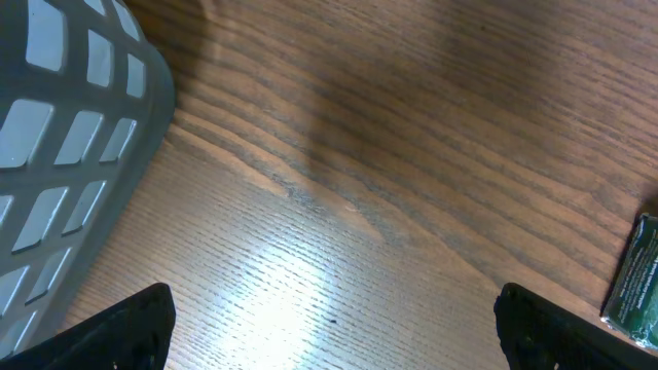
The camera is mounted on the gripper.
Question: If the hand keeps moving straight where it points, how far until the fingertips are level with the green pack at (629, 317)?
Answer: 0.054 meters along the approach axis.

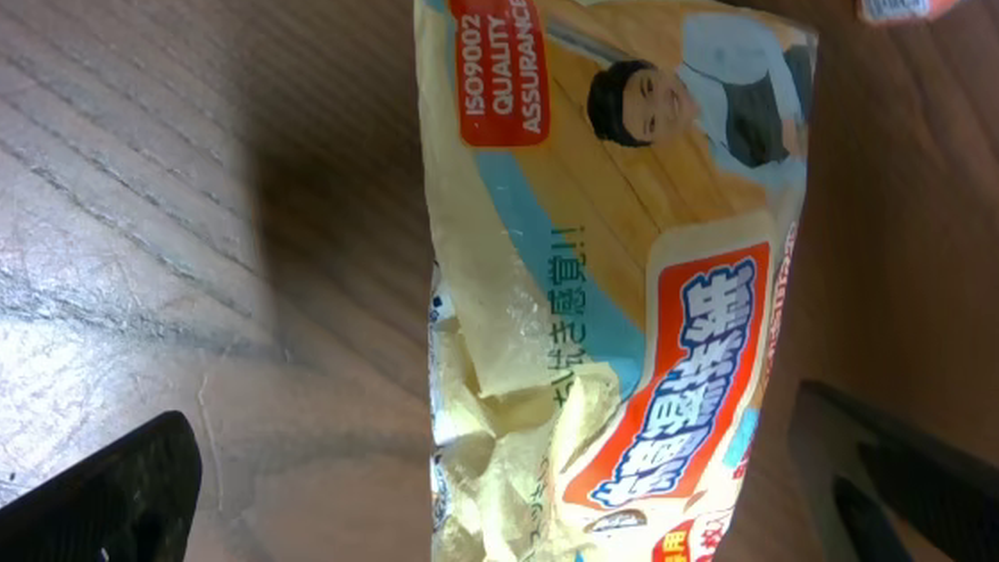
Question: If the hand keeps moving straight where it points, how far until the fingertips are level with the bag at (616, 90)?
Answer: 0.040 meters along the approach axis.

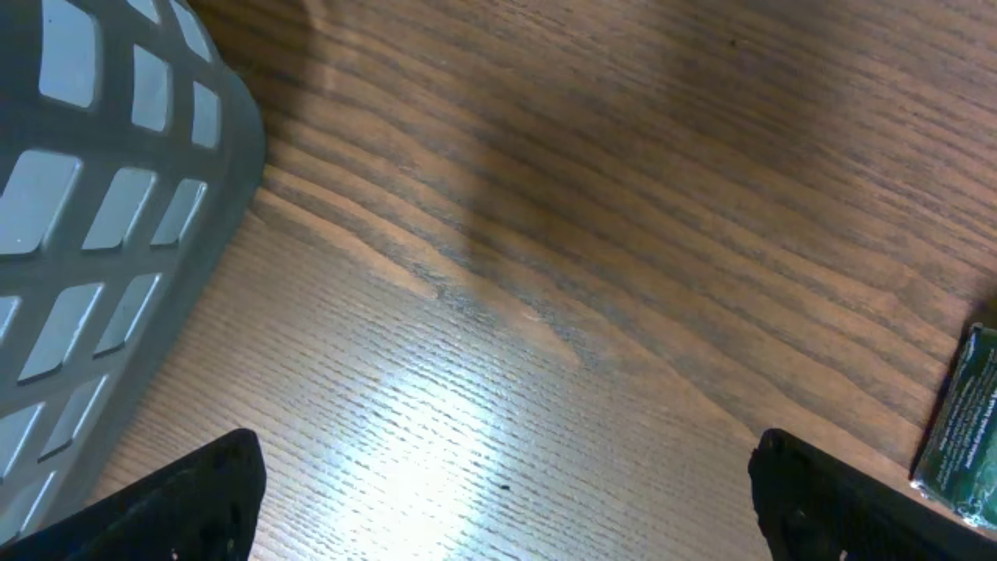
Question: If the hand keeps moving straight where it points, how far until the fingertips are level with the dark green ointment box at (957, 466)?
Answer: 0.056 meters along the approach axis.

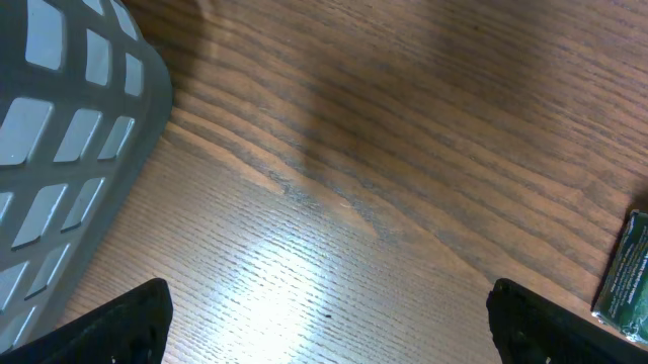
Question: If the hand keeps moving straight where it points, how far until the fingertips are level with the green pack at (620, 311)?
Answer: 0.054 meters along the approach axis.

